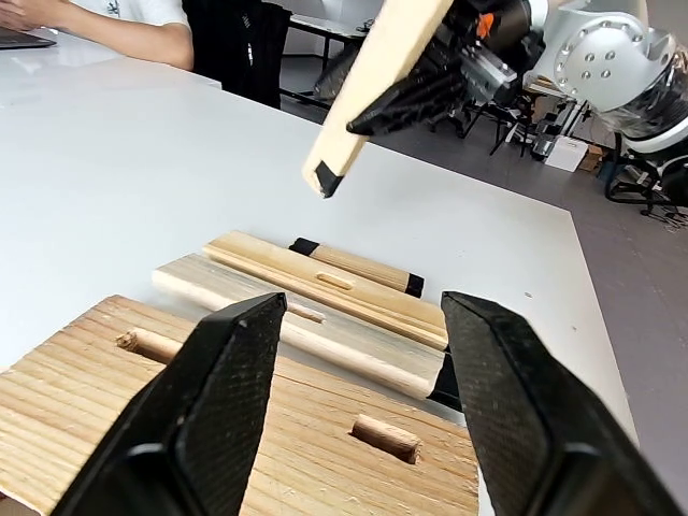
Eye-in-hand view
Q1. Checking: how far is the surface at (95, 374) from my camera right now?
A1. 16.8 centimeters

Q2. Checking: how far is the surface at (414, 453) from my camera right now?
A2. 17.4 centimeters

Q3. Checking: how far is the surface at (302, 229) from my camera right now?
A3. 35.8 centimeters

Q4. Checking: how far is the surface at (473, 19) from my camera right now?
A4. 18.1 centimeters

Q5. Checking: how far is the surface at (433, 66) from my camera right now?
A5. 18.6 centimeters

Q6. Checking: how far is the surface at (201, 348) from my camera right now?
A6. 6.4 centimeters

